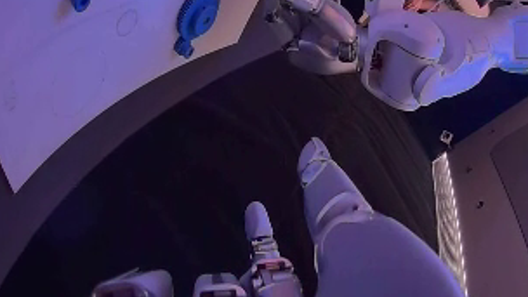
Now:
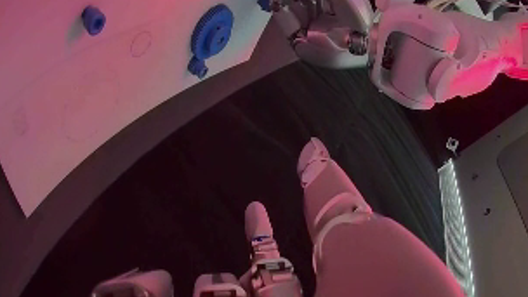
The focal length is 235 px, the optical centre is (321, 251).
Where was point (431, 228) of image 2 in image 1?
[424, 220]
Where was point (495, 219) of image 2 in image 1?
[488, 212]
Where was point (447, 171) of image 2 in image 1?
[440, 163]
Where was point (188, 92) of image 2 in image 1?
[175, 73]
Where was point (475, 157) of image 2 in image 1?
[468, 150]
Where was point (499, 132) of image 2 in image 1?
[493, 126]
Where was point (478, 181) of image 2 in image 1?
[471, 174]
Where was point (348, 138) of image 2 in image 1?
[340, 127]
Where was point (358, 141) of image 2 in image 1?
[350, 131]
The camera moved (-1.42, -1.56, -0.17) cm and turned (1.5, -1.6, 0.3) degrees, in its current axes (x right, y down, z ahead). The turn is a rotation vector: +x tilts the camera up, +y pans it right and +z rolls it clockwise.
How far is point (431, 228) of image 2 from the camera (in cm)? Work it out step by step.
Match in image 1: (424, 220)
Lens distortion: too large to triangulate
Estimated depth ≈ 192.6 cm
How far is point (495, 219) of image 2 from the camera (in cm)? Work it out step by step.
Match in image 1: (488, 212)
Lens distortion: too large to triangulate
Estimated depth ≈ 176.0 cm
